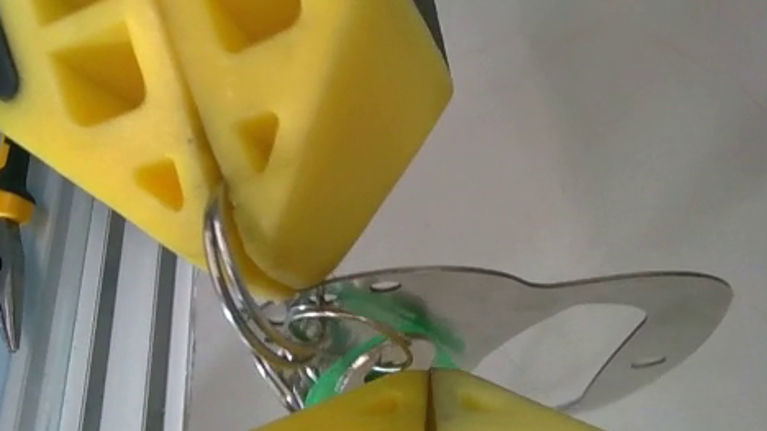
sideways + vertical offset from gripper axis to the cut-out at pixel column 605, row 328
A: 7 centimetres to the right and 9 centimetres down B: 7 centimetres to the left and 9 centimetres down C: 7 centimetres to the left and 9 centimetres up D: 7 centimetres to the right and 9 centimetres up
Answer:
A
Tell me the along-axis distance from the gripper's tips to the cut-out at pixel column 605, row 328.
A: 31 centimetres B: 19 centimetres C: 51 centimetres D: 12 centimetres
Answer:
D
